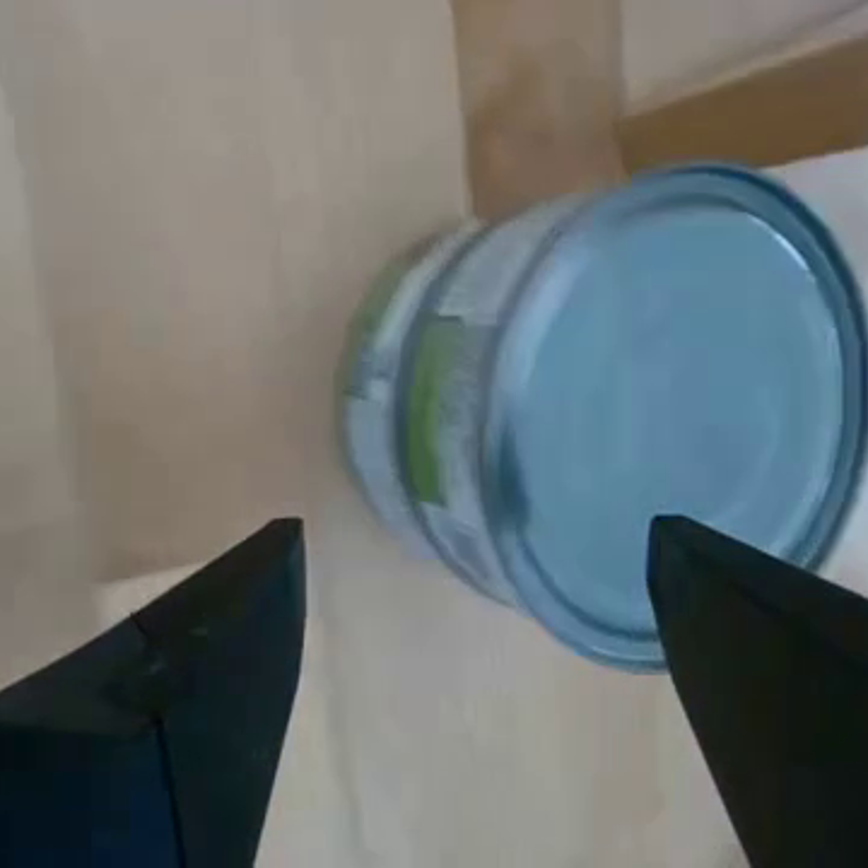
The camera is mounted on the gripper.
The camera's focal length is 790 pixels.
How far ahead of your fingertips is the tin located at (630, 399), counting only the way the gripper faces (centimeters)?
3.7 centimeters
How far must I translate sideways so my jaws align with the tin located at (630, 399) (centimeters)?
right: 3.0 centimeters
